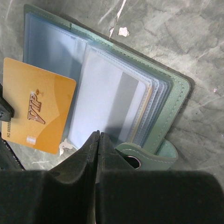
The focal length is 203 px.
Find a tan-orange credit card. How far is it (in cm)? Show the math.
Location: (39, 112)
Endpoints: (4, 98), (67, 116)
Size in pixels = sqrt((67 - 4)^2 + (116 - 98)^2) = 66 px
Physical size: about 5.2 cm
Distance = focal length * physical size / size in pixels = 203 * 5.2 / 66 = 16.0 cm
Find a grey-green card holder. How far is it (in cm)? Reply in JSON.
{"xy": [179, 93], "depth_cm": 11.6}
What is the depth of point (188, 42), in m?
0.109
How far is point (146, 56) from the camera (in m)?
0.127
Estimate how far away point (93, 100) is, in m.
0.152
